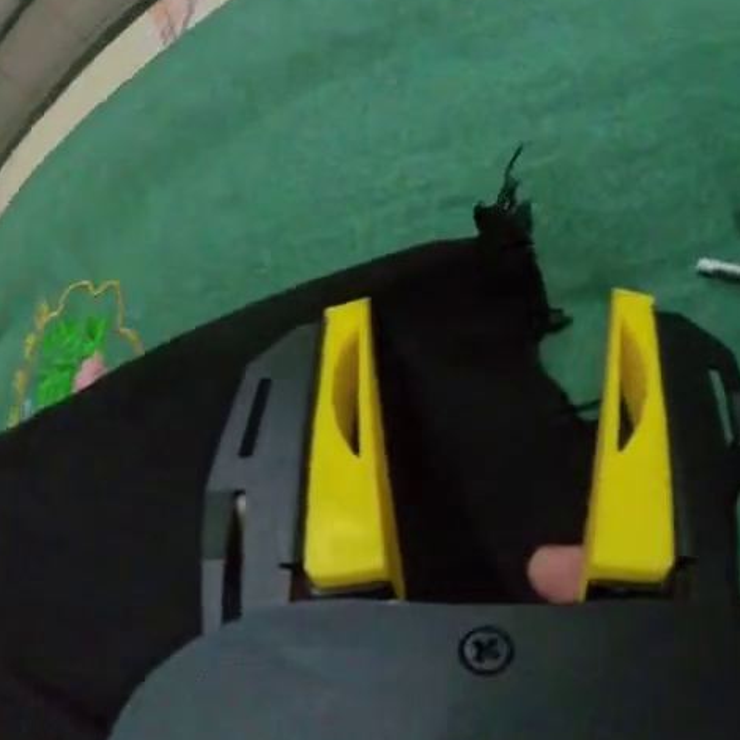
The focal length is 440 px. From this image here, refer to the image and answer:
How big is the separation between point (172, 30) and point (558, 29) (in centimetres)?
45.1

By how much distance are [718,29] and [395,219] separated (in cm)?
19.8

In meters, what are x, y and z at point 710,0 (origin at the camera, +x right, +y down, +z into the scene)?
(0.167, -0.197, 0.128)

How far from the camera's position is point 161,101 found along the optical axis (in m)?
0.325

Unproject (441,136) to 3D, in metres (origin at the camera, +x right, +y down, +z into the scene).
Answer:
(0.030, -0.113, 0.193)

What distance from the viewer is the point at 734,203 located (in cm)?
12.4

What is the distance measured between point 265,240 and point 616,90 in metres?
0.196

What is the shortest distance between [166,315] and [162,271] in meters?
0.032

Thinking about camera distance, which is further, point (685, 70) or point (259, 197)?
point (259, 197)

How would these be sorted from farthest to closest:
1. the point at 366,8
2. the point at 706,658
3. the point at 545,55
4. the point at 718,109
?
the point at 366,8
the point at 545,55
the point at 718,109
the point at 706,658

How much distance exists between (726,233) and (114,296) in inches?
14.42

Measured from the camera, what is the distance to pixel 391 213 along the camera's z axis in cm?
20.0

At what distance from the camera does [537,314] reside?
16.1 cm

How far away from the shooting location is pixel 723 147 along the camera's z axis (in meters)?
0.127

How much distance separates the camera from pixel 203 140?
28.1cm

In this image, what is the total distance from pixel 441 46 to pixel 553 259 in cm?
14.7

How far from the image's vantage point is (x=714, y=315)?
5.01 inches

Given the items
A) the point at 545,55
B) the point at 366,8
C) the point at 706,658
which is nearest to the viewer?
the point at 706,658

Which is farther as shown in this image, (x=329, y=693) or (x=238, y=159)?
(x=238, y=159)

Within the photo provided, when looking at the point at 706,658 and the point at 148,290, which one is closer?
the point at 706,658

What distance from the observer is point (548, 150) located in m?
0.166

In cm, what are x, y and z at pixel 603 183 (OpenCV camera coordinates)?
(9.4, -7.8, 15.3)

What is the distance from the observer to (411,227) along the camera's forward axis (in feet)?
0.635
